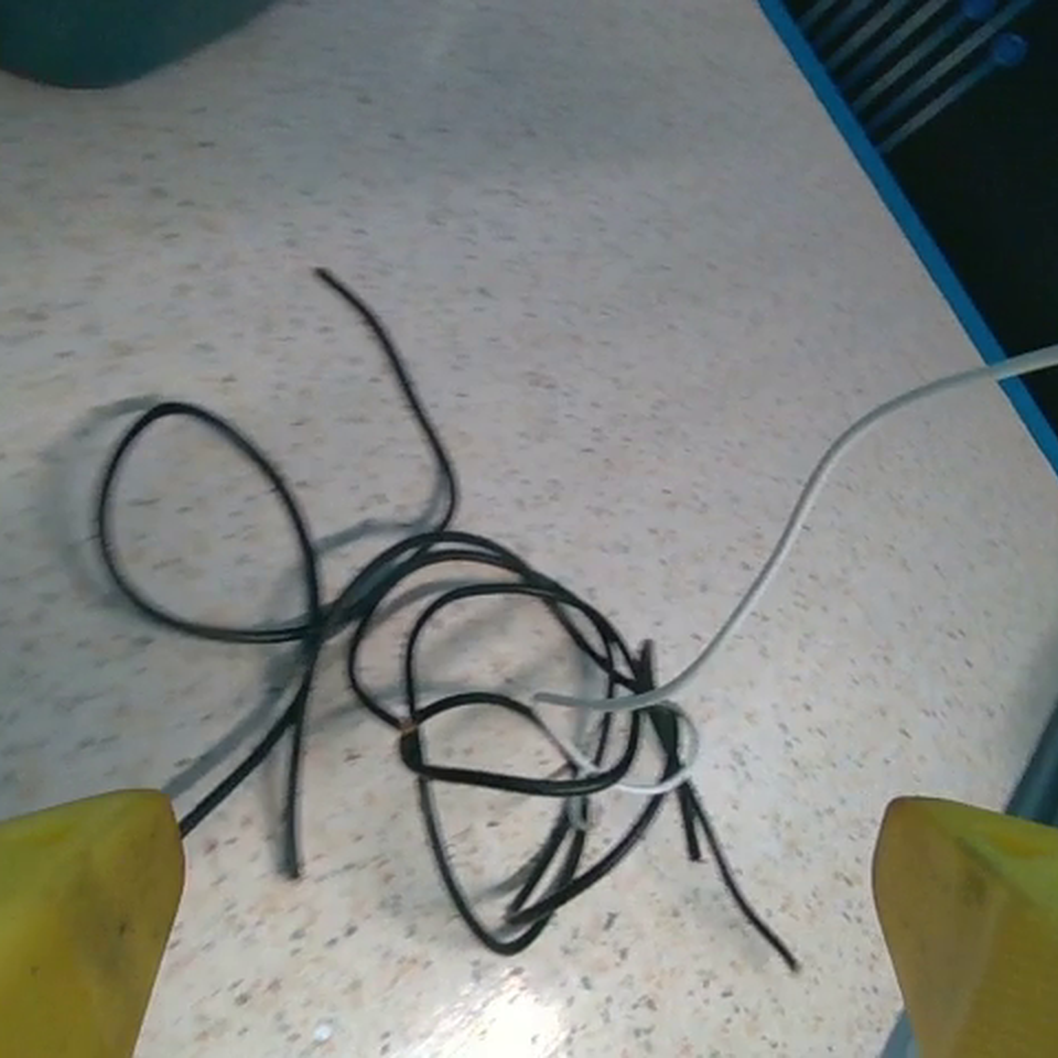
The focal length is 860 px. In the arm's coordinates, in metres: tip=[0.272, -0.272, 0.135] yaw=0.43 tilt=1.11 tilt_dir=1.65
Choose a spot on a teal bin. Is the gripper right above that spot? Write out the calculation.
Teal bin: at (56, 42)
Going straight down, the gripper lands at: (197, 925)
Gap right in the image ≈ -0.085 m
Gap up in the image ≈ 0.200 m
Image right, in the arm's axes = (cos(yaw), sin(yaw)) = (cos(0.43), sin(0.43)) = (0.909, 0.417)
Image up, in the arm's axes = (-sin(yaw), cos(yaw)) = (-0.417, 0.909)
Move = gap right · image right + gap up · image up = -0.085 · (0.909, 0.417) + 0.200 · (-0.417, 0.909) = (-0.161, 0.146) m
Target = tip + move = (0.272, -0.272) + (-0.161, 0.146) = (0.111, -0.126) m
Length of the move = √((-0.161)² + 0.146²) = 0.217 m
Lined up (within 0.02 m)? 0.217 ≥ 0.02, so no
